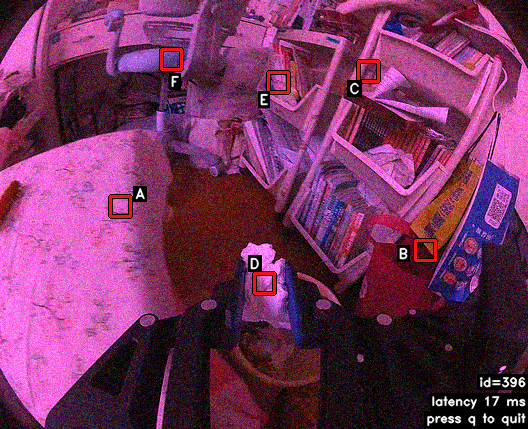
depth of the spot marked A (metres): 0.17
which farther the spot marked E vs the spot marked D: spot marked E
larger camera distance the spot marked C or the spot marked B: spot marked C
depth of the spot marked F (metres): 0.41
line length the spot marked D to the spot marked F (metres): 0.62
